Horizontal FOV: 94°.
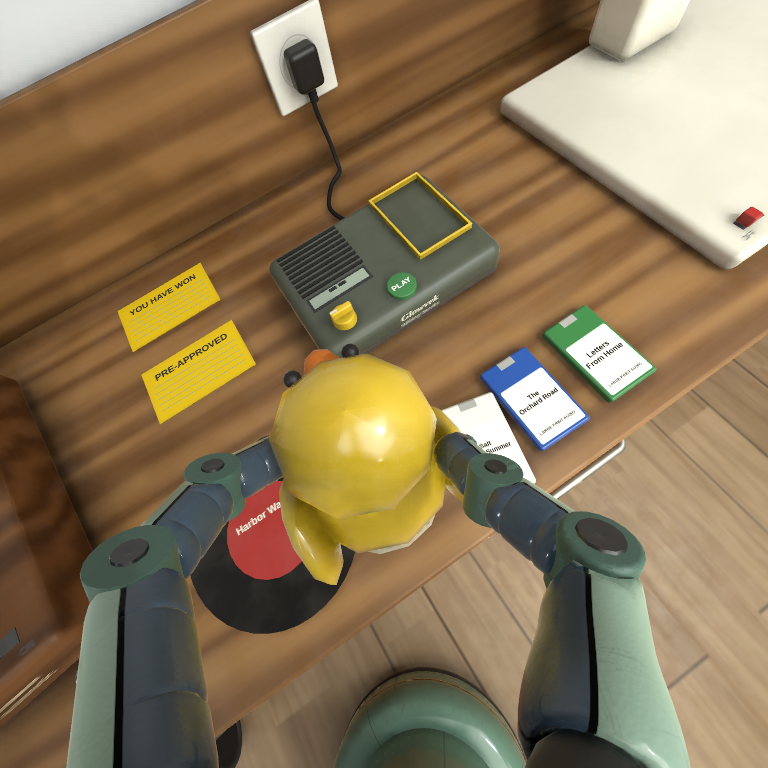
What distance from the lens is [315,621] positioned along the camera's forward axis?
0.315 meters

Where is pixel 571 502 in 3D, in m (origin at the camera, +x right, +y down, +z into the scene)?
(0.577, 0.365, 1.091)

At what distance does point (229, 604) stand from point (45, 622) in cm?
13.2

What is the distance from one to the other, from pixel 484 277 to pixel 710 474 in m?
1.153

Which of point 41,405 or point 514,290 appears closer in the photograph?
point 514,290

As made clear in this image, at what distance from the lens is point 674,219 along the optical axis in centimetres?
39.2

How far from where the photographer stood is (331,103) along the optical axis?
47.8cm

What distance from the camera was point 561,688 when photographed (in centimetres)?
3.8

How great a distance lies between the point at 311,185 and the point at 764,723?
1553 millimetres

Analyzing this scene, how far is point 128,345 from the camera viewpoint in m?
0.457

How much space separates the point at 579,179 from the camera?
0.455 m

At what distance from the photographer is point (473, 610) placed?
102.5 cm

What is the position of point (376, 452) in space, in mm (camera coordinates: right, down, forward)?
(-1, 13, 69)

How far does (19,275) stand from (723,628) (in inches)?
64.05

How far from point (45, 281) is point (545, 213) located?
0.640m

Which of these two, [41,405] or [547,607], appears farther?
[41,405]

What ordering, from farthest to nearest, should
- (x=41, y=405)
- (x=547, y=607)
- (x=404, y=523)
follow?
(x=41, y=405), (x=404, y=523), (x=547, y=607)

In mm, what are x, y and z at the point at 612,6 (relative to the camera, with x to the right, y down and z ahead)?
(294, -485, 456)

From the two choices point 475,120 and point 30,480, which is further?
point 475,120

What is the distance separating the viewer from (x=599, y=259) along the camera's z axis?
40.8 cm

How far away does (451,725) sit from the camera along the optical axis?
2.628 feet

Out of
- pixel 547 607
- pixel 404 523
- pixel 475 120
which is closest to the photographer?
pixel 547 607

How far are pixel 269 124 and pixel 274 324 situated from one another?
0.261 meters
